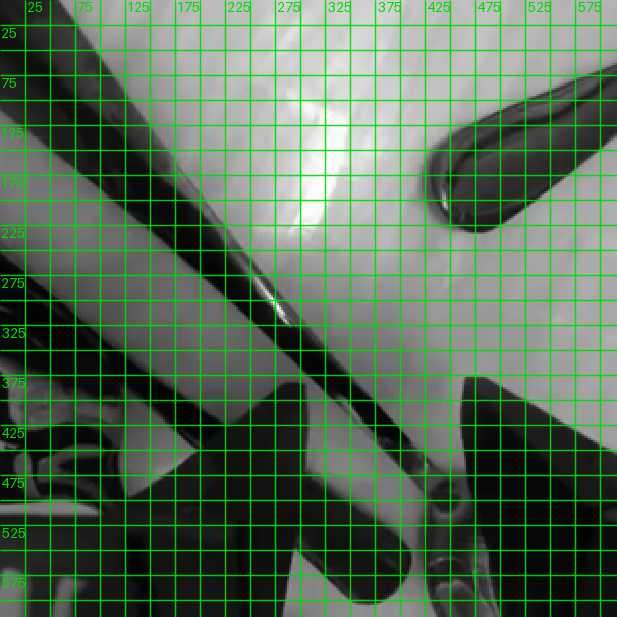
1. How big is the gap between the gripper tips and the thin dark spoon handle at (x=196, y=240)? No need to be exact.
5 centimeters
